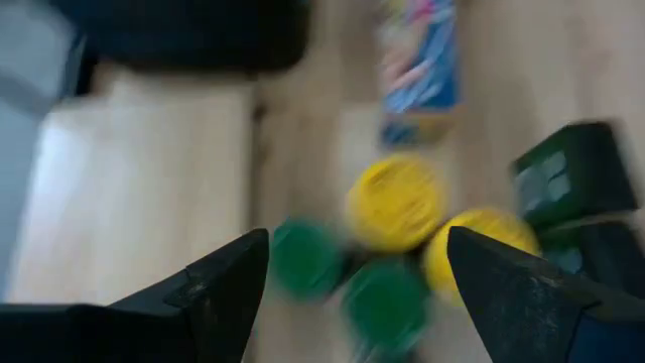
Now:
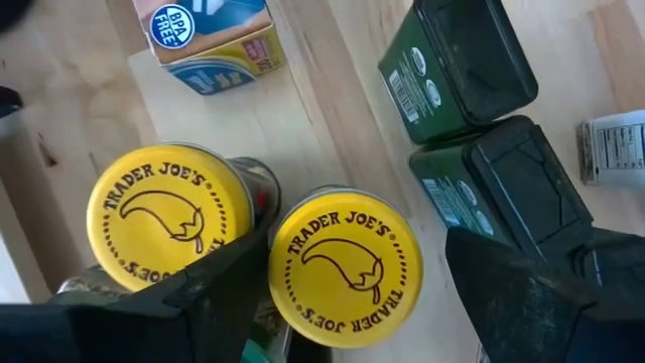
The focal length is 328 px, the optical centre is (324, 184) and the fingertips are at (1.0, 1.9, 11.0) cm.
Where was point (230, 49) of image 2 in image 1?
[424, 123]
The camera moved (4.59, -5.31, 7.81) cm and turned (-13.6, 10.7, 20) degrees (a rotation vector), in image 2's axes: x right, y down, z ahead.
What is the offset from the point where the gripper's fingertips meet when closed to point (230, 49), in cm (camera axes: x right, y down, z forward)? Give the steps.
In image 1: (424, 123)
Lens distortion: small
Without the rotation = (424, 123) rotated by (13.6, -10.7, -20) degrees = (325, 20)
Disparity in x = 325 - 230 = 95 px
Pixels from centre = 325 - 324 = 1 px
Depth = (focal length × move right - pixels from centre × move ahead) / disparity = (328 × 4.59 - 1 × 7.81) / 95 = (1505.52 - 7.81) / 95 = 1497.71 / 95 = 15.8 cm
Right of the camera = (x - centre x) × depth / focal length = (230 - 324) × 15.8 / 328 = -4.5 cm
Down from the camera = (y - centre y) × depth / focal length = (49 - 184) × 15.8 / 328 = -6.5 cm
Offset = (right, down, depth) - fingertips = (-4.5, -6.5, 15.8) - (1.0, 1.9, 11.0) = (-5.5, -8.4, 4.8) cm
Is that point where the fingertips would close? no
